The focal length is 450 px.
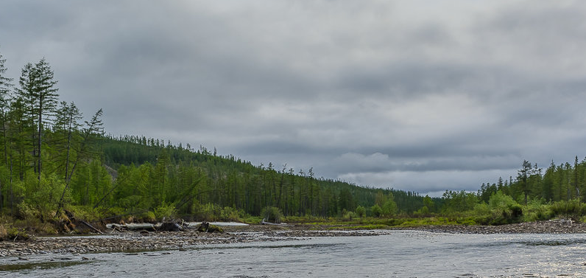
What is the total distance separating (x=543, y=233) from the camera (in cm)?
5831

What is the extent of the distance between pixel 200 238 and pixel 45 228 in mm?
15519

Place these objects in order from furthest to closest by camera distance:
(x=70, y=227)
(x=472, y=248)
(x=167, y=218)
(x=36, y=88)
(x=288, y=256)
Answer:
(x=167, y=218) > (x=36, y=88) > (x=70, y=227) > (x=472, y=248) > (x=288, y=256)

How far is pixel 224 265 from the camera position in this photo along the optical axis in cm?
2342

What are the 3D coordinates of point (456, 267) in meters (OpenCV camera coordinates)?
(7.97, 6.23, 21.58)

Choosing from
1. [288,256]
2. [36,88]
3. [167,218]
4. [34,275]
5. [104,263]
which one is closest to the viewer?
[34,275]

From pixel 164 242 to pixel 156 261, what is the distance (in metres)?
16.6

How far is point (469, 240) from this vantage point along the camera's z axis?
45987 mm

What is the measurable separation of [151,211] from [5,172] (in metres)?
27.5

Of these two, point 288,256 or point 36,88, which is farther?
point 36,88

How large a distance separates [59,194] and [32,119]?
14.4m

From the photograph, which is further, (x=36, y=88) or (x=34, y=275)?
(x=36, y=88)

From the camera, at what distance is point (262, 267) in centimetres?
2260

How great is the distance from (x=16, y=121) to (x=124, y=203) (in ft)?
72.4

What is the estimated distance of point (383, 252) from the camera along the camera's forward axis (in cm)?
3163

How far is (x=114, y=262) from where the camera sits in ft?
78.6

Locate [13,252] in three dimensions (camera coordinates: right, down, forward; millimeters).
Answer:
(-17069, 6955, 27695)

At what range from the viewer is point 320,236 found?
6206 cm

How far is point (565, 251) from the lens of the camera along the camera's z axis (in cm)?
2999

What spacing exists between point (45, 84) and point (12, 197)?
55.6 feet

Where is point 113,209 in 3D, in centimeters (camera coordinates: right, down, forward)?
(-2871, 1127, 7246)

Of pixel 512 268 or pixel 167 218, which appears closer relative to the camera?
pixel 512 268

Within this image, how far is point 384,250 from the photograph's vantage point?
33694 mm
